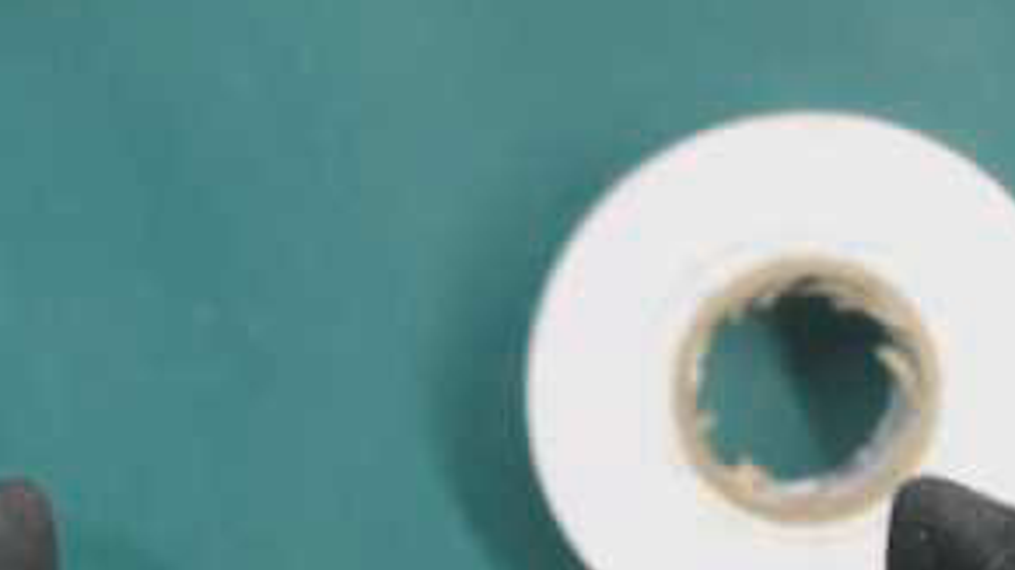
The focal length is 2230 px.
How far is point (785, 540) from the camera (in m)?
0.312
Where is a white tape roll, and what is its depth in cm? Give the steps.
Pixel: (859, 211)
Edge pixels: (588, 566), (1006, 194)
Size in the image = √((1006 - 588)² + (566 - 194)²) = 560 px
Actual size ≈ 7.7 cm
Distance = focal length × actual size / size in the image = 2230 × 7.7 / 560 = 30.7 cm
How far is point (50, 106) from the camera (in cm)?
32.5
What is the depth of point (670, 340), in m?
0.310
